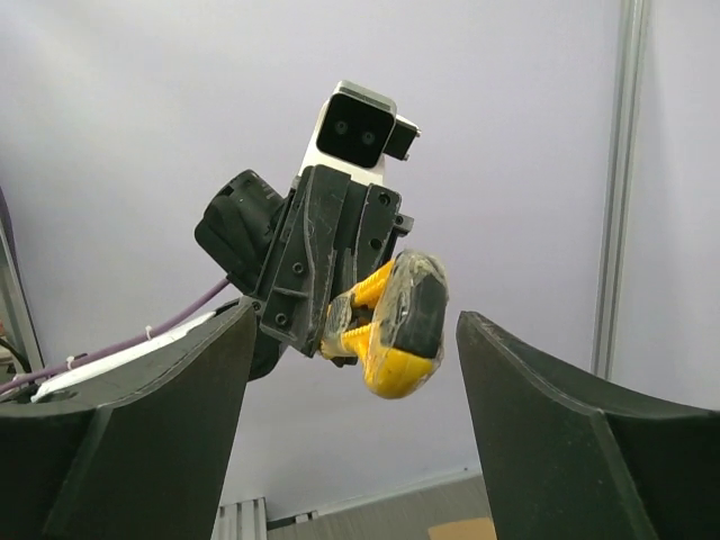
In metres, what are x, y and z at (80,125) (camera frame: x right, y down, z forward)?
(-0.399, -0.204, 0.619)

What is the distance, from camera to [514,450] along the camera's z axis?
97mm

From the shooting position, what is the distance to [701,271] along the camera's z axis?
0.713 m

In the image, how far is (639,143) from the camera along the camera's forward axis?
0.791 meters

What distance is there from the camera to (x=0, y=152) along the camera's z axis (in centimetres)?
60.6

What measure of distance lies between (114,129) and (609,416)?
0.722 meters

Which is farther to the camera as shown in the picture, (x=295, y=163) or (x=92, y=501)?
(x=295, y=163)

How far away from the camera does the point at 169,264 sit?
0.690m

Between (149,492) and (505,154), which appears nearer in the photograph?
(149,492)

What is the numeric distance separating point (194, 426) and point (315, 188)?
0.171 meters

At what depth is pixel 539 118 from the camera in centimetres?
76.6

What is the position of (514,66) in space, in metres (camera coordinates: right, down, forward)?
(0.256, -0.339, 0.732)

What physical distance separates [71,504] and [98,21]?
0.722 meters

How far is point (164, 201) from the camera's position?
66.5cm

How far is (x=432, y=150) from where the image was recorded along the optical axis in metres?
0.735

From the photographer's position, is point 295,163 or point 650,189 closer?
point 295,163

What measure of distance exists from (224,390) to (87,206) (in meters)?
0.652
